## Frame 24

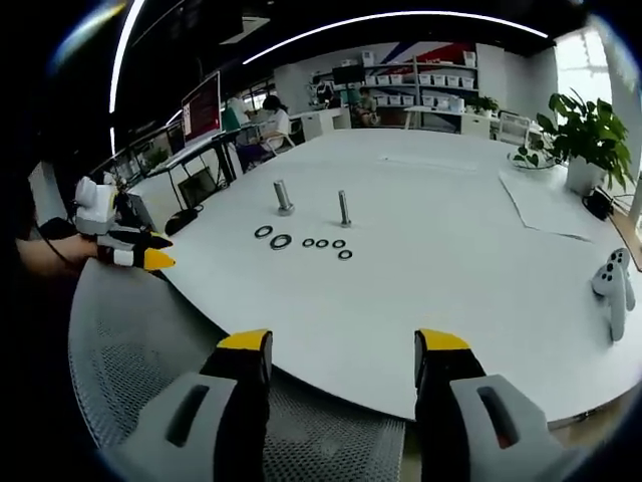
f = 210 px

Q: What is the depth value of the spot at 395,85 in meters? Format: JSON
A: {"value_m": 4.27}
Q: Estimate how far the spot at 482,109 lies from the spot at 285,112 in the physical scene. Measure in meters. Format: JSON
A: {"value_m": 2.92}
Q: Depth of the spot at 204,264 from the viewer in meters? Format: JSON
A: {"value_m": 0.32}
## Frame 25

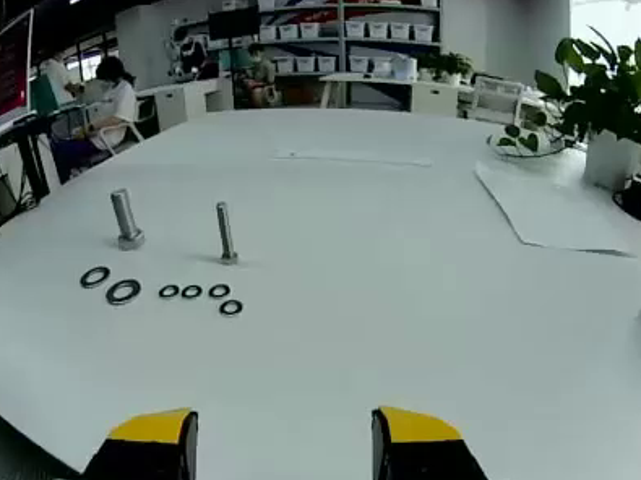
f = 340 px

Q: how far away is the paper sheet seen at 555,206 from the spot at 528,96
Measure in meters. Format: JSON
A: {"value_m": 2.89}
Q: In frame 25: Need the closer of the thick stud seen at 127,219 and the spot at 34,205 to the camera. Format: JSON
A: {"value": "thick stud seen at 127,219"}
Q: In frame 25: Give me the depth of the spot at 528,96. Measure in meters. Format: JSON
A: {"value_m": 2.53}
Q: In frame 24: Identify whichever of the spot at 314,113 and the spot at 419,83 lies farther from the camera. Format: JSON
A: {"value": "spot at 419,83"}
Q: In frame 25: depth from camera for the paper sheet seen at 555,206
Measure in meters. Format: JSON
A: {"value_m": 0.46}
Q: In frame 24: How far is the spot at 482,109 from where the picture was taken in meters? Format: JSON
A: {"value_m": 2.20}
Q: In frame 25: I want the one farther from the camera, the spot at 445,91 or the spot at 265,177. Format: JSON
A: {"value": "spot at 445,91"}
